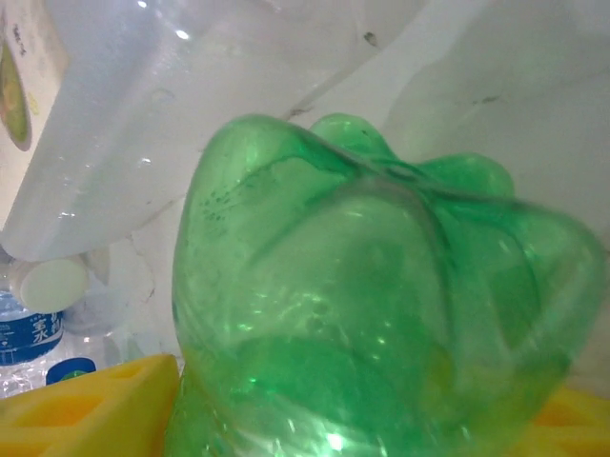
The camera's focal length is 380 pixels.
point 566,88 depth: 6.5 centimetres
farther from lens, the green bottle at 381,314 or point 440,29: Point 440,29
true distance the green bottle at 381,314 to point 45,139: 8.9 centimetres
